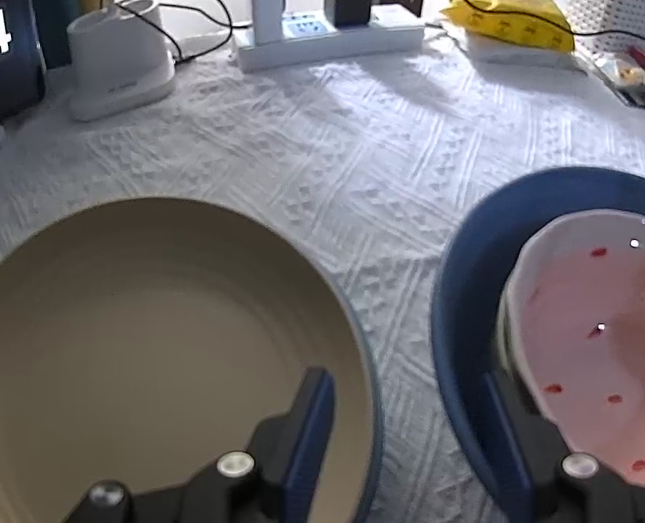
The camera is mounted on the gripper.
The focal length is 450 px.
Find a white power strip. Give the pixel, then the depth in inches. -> column 327, row 34, 15 inches
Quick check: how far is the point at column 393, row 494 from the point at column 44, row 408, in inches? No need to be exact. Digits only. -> 6
